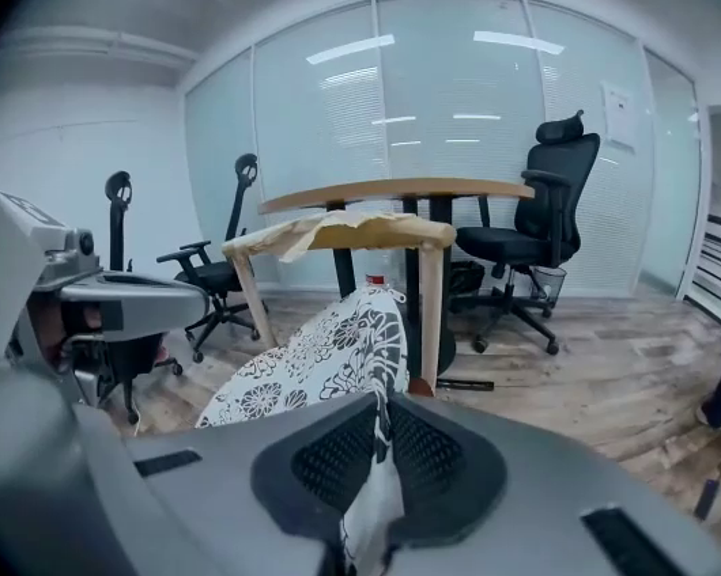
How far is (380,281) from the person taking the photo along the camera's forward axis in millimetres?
1317

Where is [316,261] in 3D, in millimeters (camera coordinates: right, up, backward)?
(-369, 220, -1700)

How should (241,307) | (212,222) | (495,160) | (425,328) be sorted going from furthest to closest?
(212,222)
(241,307)
(495,160)
(425,328)

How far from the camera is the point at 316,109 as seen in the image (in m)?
1.226

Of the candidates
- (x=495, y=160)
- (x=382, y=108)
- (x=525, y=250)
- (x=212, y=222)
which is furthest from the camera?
(x=212, y=222)

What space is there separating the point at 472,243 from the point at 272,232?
2.812ft

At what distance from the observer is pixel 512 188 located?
1.069 feet

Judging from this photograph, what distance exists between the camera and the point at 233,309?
1.367 meters

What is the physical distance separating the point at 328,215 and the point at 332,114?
4.704 ft

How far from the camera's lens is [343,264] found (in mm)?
839

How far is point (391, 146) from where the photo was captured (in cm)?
118.8

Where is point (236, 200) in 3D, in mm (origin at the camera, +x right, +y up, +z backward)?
(-724, 502, -1066)

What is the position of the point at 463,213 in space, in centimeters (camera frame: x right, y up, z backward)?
(66.5, 49.8, -120.4)

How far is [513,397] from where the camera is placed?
0.593 meters

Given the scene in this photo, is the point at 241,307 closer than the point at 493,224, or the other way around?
the point at 493,224

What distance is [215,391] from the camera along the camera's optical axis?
849 mm

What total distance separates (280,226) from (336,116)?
4.578ft

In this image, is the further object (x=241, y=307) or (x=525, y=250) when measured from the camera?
(x=241, y=307)

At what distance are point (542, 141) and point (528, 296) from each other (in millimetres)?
1056

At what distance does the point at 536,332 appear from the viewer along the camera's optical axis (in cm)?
87.5

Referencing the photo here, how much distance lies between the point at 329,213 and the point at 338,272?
552 mm

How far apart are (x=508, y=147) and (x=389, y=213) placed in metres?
1.332

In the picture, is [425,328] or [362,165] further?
[362,165]
